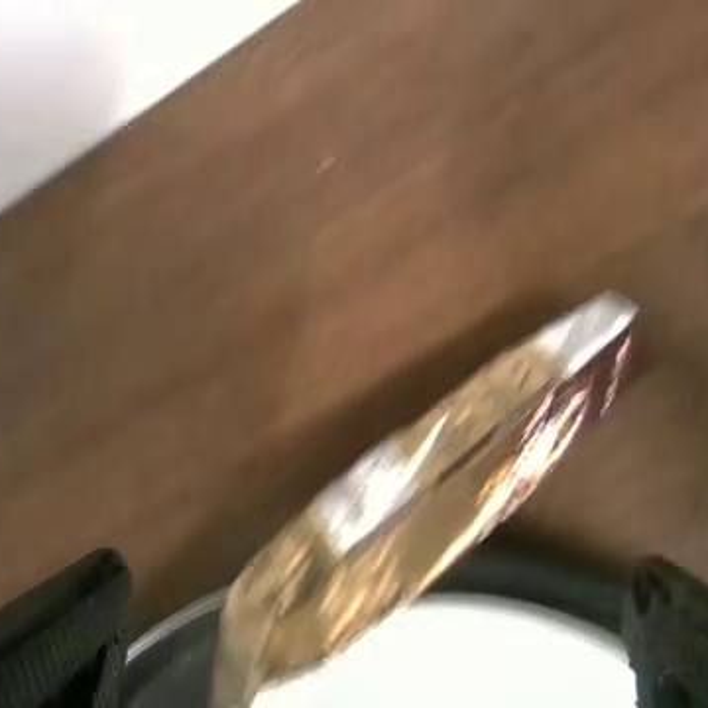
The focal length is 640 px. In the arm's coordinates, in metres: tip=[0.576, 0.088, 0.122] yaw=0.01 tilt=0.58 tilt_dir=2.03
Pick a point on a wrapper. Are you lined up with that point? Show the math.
Wrapper: at (437, 472)
Spot straight below the gripper: (464, 503)
Offset right in the picture: about -0.008 m
Offset up in the picture: about 0.009 m
Picture right, in the arm's axes = (cos(yaw), sin(yaw)) = (cos(0.01), sin(0.01)) = (1.000, 0.010)
Picture up, in the arm's axes = (-sin(yaw), cos(yaw)) = (-0.010, 1.000)
Move = offset right * picture right + offset up * picture up = -0.008 * (1.000, 0.010) + 0.009 * (-0.010, 1.000) = (-0.008, 0.009) m
Target = tip + move = (0.576, 0.088) + (-0.008, 0.009) = (0.568, 0.097) m
Distance to move = sqrt((-0.008)^2 + 0.009^2) = 0.012 m
Lined up (within 0.02 m)? 0.012 < 0.02, so yes
